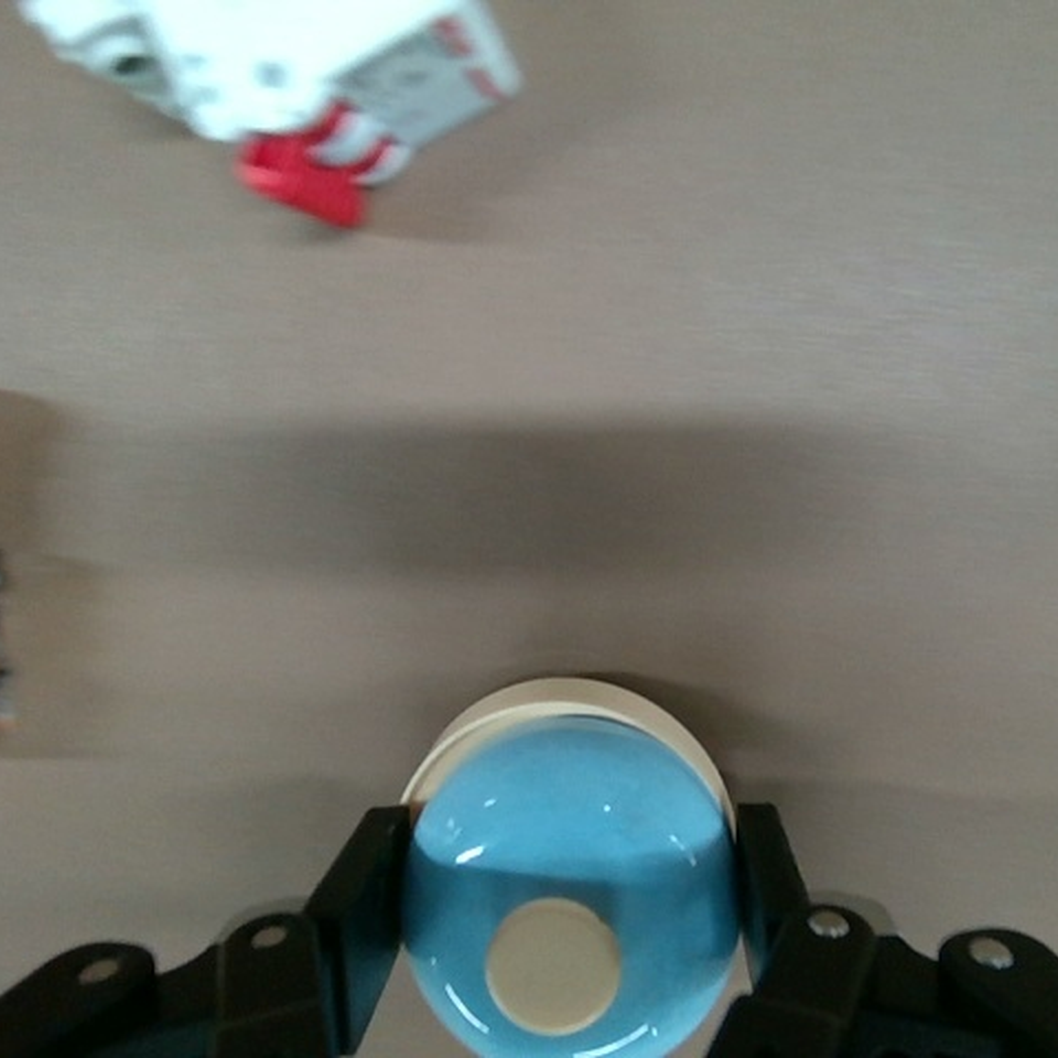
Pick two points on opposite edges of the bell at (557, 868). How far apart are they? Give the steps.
Actual size ≈ 5.1 cm
Endpoints: (406, 868), (732, 868)
Size in pixels = 732 - 406 = 326 px
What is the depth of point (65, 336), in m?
0.167
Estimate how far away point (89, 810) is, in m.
0.181
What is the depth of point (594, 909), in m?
0.123
